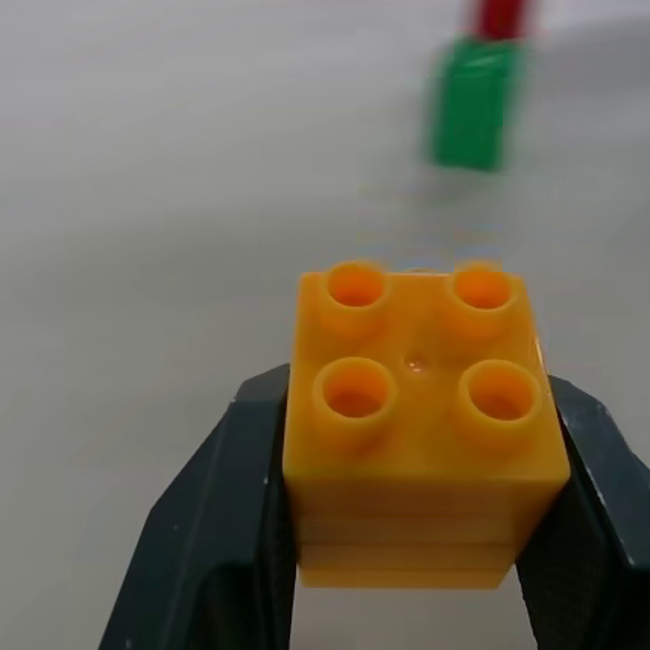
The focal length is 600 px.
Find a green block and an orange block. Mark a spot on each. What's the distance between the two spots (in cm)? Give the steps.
Green block: at (470, 117), depth ≈ 24.4 cm
Orange block: at (425, 465), depth ≈ 6.7 cm
Offset in the image plane ≈ 11.4 cm
Depth offset = 24.4 − 6.7 = 17.7 cm
Total distance = √(offset in the image plane² + depth offset²) = √(11.4² + 17.7²) = 21.1 cm
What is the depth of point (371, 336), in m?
0.078
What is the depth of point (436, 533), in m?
0.076
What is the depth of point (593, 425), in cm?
7.4
